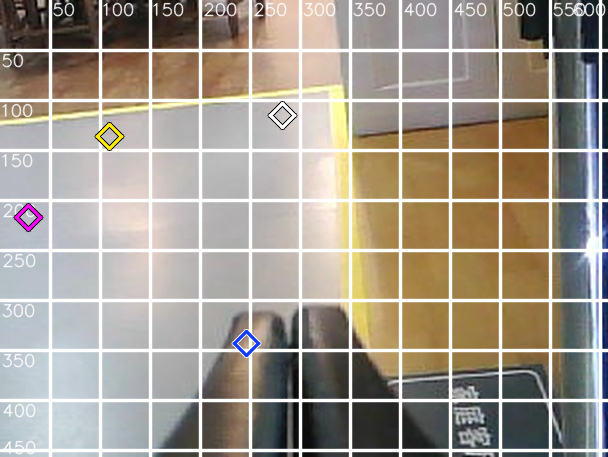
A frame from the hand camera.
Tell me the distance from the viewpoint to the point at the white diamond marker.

10.5 feet.

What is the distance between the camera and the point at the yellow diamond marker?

10.7 feet.

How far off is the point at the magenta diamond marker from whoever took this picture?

8.9 feet.

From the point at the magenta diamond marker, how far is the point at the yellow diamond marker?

2.1 feet.

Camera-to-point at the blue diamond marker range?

0.4 feet.

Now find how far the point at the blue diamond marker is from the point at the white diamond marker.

10.2 feet.

